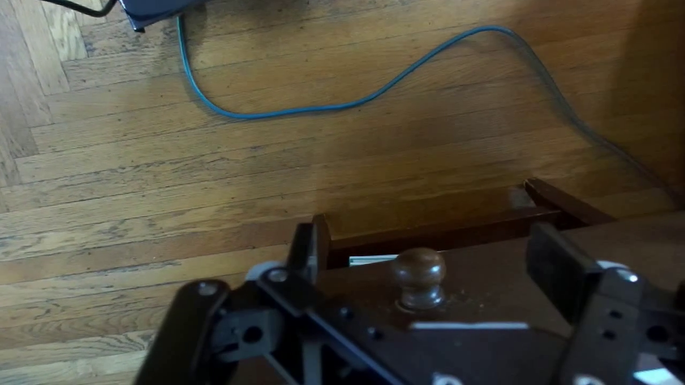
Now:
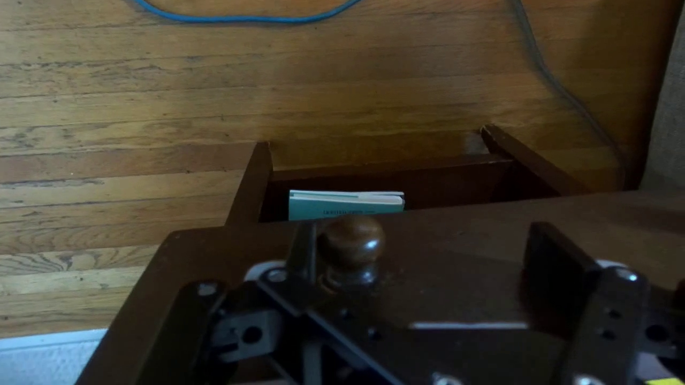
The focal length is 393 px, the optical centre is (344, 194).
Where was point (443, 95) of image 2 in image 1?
[483, 156]
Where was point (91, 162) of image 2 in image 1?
[171, 246]
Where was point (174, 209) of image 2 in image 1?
hidden
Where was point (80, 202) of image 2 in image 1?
[160, 283]
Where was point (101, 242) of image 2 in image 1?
hidden
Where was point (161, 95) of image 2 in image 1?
[229, 182]
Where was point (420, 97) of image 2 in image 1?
[460, 159]
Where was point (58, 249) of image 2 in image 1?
[140, 329]
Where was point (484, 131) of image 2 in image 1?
[527, 185]
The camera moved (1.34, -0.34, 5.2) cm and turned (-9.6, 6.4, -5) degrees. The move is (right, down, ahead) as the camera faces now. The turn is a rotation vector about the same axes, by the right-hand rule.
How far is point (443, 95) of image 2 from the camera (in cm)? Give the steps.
Same point in image 1: (483, 156)
Lens distortion: small
Without the rotation = (483, 156) rotated by (9.6, -6.4, 5) degrees = (444, 101)
Parallax in y = 101 - 95 = 6 px, too small to triangulate
Depth ≈ 72.2 cm
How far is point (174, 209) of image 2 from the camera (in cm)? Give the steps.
Same point in image 1: hidden, so can't triangulate
Depth ≈ 78.6 cm
